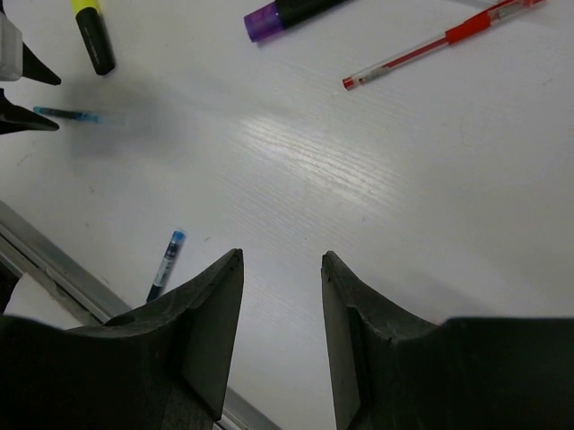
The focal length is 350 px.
Operator: need to line the fingers up with the red pen at (439, 43), which way, left or right? Answer in JSON.
Robot: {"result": "right"}
Operator: Current distance from fingertips to the purple highlighter at (287, 13) in mm? Roughly is fine. Answer in JSON.
Robot: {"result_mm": 244}
Operator: What's the along-axis gap between the gripper tips and the red pen at (439, 43) in mm? Roughly is fine. Answer in JSON.
Robot: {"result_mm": 193}
